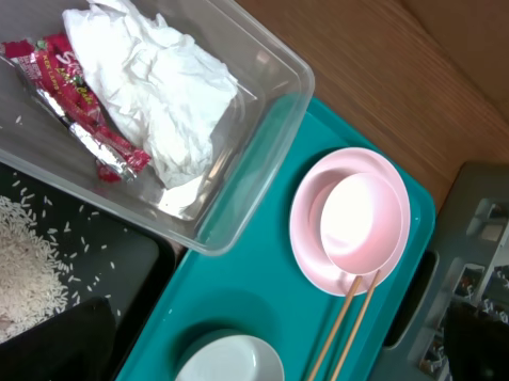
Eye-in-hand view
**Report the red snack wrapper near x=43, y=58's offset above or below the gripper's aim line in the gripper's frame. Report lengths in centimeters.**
Shift 4.9 cm up.

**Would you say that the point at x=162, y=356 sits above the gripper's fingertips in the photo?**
No.

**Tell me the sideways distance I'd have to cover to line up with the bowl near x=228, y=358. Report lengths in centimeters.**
About 5.8 cm left, I think.

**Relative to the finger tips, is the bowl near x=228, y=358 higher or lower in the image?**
The bowl near x=228, y=358 is lower in the image.

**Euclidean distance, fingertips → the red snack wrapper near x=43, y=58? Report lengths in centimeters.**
Around 29.3 cm, I'd say.

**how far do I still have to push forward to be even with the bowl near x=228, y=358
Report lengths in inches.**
Looks like 7.7 in.

